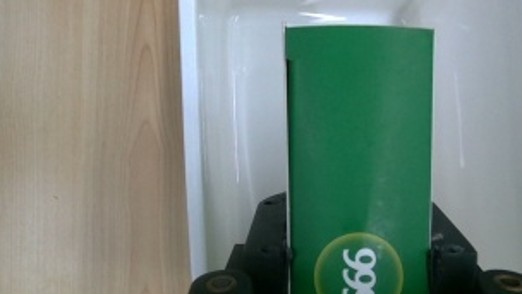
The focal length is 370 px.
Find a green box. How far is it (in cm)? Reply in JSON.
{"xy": [358, 67], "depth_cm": 7.1}
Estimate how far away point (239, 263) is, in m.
0.083
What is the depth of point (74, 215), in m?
0.277
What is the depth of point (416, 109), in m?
0.073
